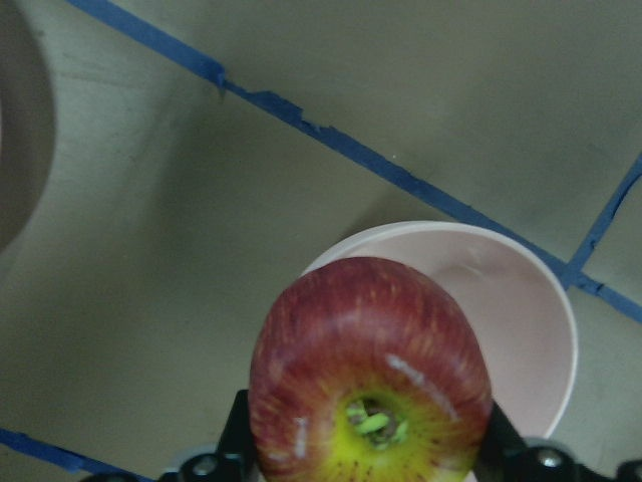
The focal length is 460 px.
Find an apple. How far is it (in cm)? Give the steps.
Pixel: (371, 382)
Edges: (251, 369), (486, 369)
Apparent size = 486 − 251 = 235 px
Actual size ≈ 6.6 cm
Depth = focal length × actual size / apparent size = 460 × 6.6 / 235 = 12.9 cm
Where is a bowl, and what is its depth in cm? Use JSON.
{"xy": [514, 301], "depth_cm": 24.0}
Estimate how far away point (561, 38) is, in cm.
24.6
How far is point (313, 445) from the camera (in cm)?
12.0
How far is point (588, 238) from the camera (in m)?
0.279
